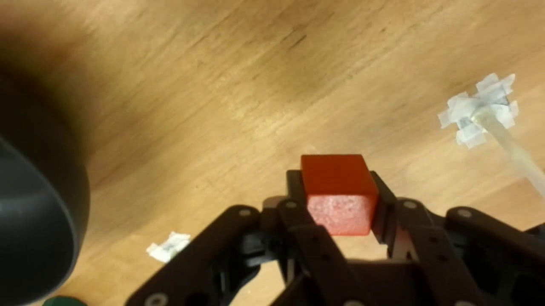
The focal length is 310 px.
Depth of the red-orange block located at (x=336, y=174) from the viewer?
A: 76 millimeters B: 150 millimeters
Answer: B: 150 millimeters
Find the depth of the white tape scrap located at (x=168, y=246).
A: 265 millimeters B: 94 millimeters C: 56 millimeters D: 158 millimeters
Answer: A: 265 millimeters
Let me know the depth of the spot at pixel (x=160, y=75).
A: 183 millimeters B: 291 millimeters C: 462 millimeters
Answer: A: 183 millimeters
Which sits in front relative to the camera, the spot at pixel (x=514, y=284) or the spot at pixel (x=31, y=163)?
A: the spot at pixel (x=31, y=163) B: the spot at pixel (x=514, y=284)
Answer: B: the spot at pixel (x=514, y=284)
